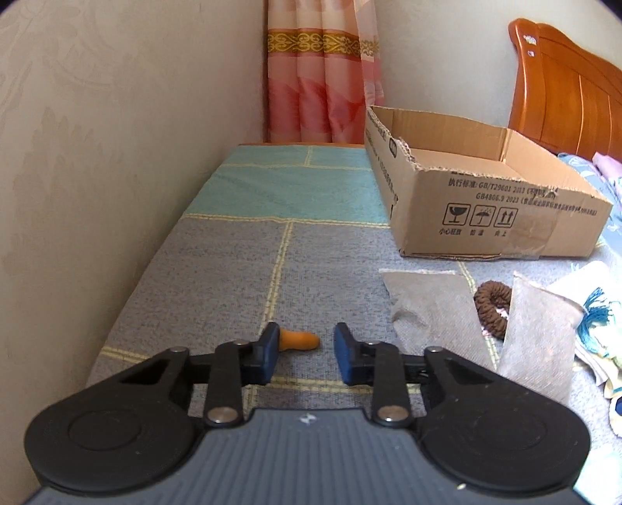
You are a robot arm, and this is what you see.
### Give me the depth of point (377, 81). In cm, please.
74.3 centimeters

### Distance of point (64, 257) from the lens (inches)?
5.5 inches

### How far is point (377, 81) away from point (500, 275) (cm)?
77.9 centimeters

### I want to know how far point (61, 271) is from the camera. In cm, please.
13.7 centimeters

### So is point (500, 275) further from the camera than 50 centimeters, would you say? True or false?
false

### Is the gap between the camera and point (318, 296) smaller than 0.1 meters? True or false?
false

